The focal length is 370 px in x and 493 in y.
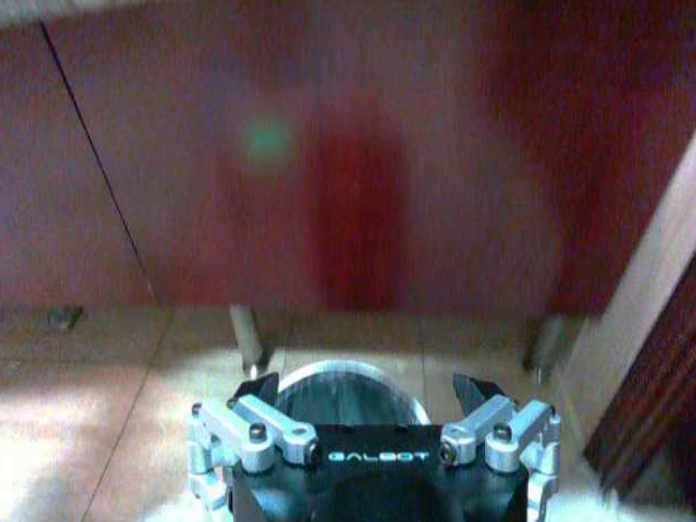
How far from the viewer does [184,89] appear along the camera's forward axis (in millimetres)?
443

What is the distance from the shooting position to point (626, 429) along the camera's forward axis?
54.0cm

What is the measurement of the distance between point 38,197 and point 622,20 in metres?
0.766

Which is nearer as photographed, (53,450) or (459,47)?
(459,47)

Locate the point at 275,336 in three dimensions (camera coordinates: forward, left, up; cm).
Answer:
(83.6, 16.6, -13.0)

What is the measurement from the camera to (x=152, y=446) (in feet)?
2.285

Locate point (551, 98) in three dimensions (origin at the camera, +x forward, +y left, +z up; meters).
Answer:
(0.430, -0.240, 0.144)

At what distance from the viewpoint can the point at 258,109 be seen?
1.485 feet

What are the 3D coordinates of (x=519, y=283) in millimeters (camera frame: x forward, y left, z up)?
(576, -270, -27)

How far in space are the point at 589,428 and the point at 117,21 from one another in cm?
84.7

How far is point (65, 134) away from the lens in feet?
1.576

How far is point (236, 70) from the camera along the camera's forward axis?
0.430 metres

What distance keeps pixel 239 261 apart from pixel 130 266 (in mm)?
183

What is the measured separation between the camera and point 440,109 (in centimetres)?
44.3

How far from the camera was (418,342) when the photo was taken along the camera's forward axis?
0.809m

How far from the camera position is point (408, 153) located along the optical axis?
47.4 centimetres

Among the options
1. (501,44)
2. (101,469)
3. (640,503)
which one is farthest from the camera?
(101,469)

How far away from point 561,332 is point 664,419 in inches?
8.21

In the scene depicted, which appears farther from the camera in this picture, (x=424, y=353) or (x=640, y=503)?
(x=424, y=353)

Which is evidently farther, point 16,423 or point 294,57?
point 16,423

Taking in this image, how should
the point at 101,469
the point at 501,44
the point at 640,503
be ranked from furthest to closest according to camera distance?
the point at 101,469
the point at 640,503
the point at 501,44

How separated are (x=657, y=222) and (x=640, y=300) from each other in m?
0.088

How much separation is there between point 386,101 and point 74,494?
73.5cm
